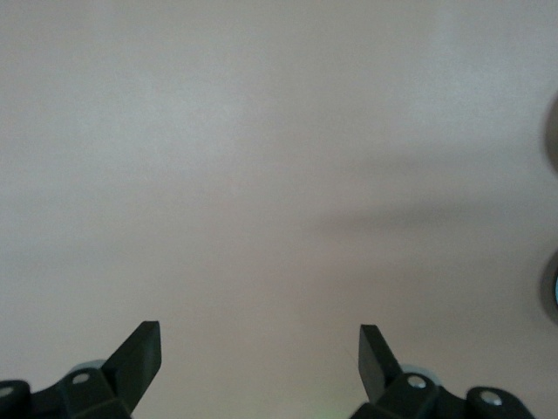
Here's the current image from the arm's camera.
Input: how far the spot at column 234, row 389 from the spot at column 169, row 23
(A) 643 mm
(B) 445 mm
Output: A
Input: the depth at the spot at column 472, row 46?
(A) 510 mm
(B) 245 mm
Output: A
Input: How far is the spot at column 235, row 216 from me, looking through this camera?
(A) 151 mm
(B) 78 mm
(C) 294 mm
(D) 572 mm
Output: D
Input: What's the distance from my viewpoint to the spot at column 234, row 389?
(A) 1023 mm
(B) 637 mm
(C) 397 mm
(D) 1641 mm
Output: B
Input: The spot at column 472, row 46 is how far from the spot at column 503, row 92?
(A) 87 mm
(B) 43 mm
(C) 366 mm
(D) 179 mm
Output: A
Input: Estimate, in the real 3D scene, the distance from the spot at column 312, row 199 to the spot at column 263, row 278.
(A) 296 mm
(B) 163 mm
Output: B
